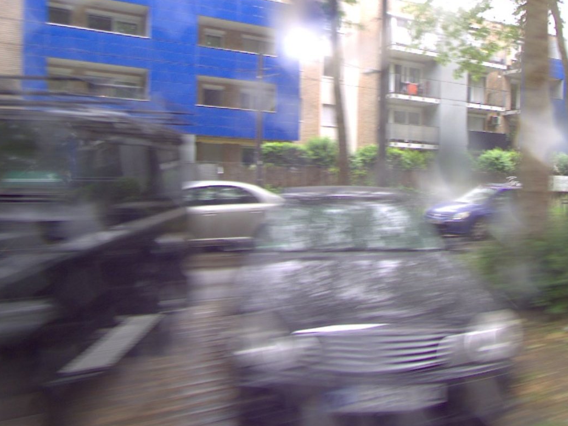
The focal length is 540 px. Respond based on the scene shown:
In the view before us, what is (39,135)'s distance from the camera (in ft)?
18.9

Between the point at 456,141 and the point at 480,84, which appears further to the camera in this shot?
the point at 480,84

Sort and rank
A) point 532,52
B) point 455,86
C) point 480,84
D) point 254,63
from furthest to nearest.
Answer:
1. point 480,84
2. point 455,86
3. point 254,63
4. point 532,52

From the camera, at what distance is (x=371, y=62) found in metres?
15.3

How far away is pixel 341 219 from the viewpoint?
6161mm

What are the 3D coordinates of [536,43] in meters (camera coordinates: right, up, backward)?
(2.82, 1.81, -5.81)

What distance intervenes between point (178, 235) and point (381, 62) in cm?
1087

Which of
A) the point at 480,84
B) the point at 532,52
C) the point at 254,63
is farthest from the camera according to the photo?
the point at 480,84

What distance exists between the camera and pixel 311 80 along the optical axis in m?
30.5

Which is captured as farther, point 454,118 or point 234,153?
point 454,118

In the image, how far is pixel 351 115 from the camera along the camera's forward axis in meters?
33.0

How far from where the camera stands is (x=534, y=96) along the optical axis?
585 cm

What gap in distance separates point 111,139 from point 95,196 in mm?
1053

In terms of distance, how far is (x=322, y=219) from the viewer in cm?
592

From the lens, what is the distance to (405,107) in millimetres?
33943

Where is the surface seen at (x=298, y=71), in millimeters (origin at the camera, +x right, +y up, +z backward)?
(832, 7643, -30125)

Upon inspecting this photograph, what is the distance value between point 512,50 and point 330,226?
9.44 feet

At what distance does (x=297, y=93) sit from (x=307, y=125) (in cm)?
260

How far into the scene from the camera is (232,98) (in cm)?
2845

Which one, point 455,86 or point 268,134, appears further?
point 455,86

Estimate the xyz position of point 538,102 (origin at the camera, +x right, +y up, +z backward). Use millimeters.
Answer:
(2842, 1184, -5847)

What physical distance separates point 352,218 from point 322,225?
355mm

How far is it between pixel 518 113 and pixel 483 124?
1313 inches
